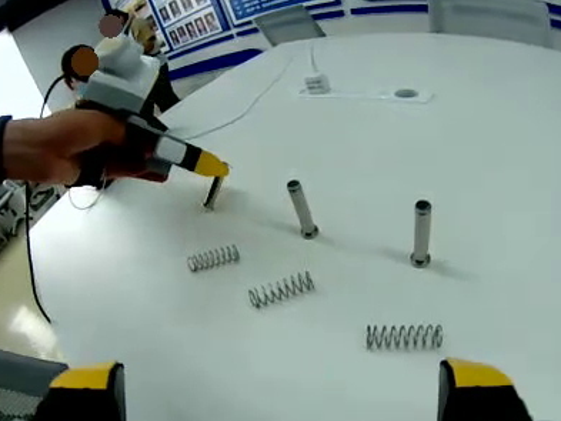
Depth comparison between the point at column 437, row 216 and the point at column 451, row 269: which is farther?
point at column 437, row 216
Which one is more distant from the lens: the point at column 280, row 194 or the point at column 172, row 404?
point at column 280, row 194
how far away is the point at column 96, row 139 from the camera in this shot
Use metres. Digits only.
0.227
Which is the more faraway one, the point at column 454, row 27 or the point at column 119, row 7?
point at column 119, row 7
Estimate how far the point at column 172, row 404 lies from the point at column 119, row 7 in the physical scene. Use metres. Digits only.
4.905
